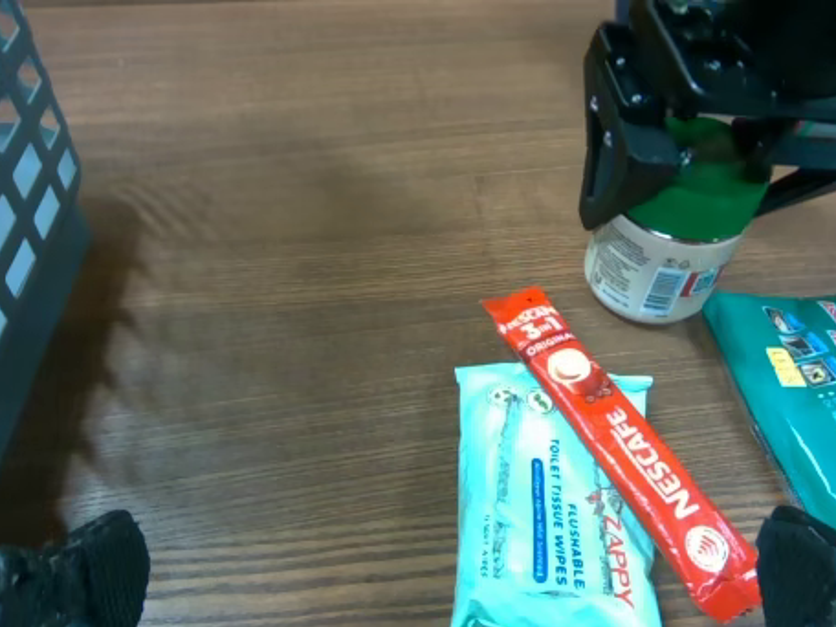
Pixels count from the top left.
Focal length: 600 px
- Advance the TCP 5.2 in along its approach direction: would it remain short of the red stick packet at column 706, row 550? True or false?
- false
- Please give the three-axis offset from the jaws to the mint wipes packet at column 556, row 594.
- 1.3 in right, then 3.4 in down, then 2.4 in forward
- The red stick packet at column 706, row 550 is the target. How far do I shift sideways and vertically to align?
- 3.4 in right, then 3.2 in down
